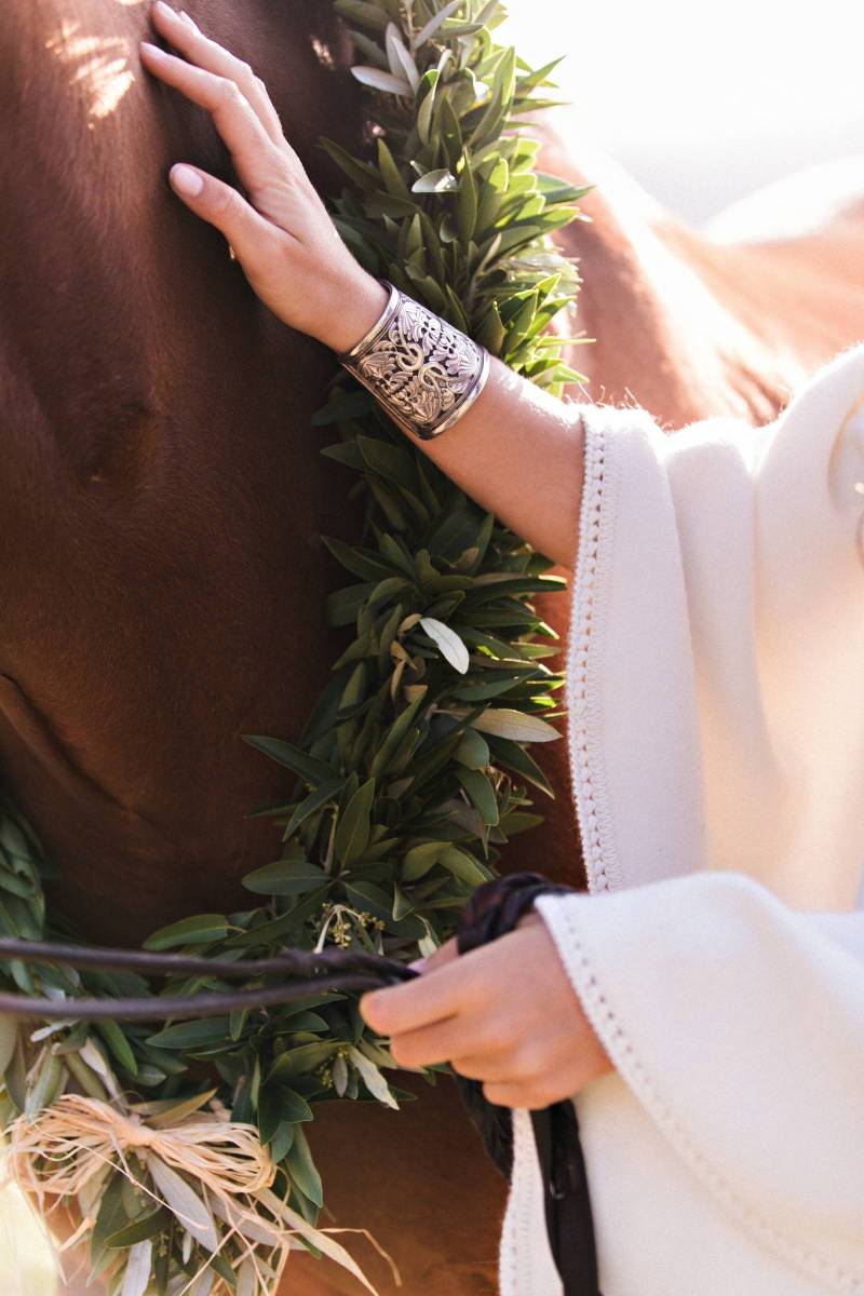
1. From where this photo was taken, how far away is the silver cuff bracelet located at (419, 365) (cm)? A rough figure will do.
91
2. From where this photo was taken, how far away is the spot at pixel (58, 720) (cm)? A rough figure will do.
96
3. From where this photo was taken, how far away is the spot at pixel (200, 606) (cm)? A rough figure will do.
95
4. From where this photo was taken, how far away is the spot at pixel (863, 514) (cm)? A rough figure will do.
87
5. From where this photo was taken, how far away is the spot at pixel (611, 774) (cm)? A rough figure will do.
88
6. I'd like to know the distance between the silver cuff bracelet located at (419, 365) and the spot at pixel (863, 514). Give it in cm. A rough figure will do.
21
